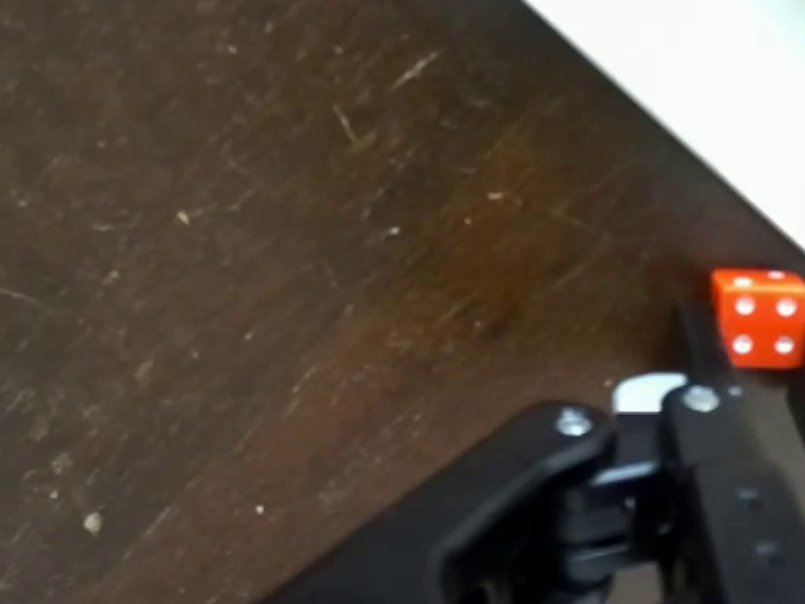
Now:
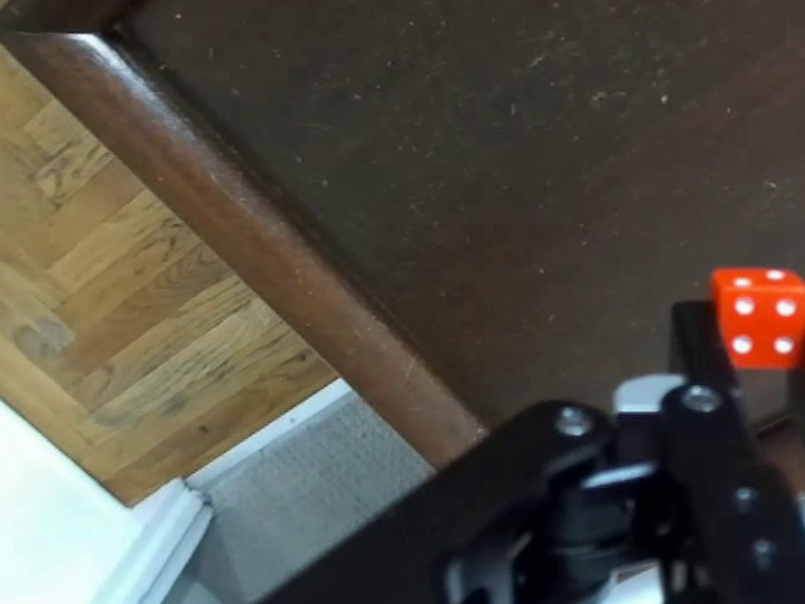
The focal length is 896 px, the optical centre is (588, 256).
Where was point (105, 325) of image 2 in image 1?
out of view
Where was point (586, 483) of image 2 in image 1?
on the gripper
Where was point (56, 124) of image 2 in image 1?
out of view
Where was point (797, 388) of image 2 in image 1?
on the gripper
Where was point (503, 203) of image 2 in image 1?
out of view
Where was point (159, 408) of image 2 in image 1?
out of view
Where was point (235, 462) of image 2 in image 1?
out of view
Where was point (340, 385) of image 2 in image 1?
out of view
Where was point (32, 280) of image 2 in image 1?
out of view
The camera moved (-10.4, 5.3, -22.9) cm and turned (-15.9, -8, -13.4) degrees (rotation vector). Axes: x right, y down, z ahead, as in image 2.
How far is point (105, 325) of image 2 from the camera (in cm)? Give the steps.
Same point in image 1: out of view, so can't triangulate
Depth ≈ 137.2 cm
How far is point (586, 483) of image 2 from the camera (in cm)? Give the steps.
Same point in image 1: it moves with the camera, so can't triangulate
Depth ≈ 11.4 cm
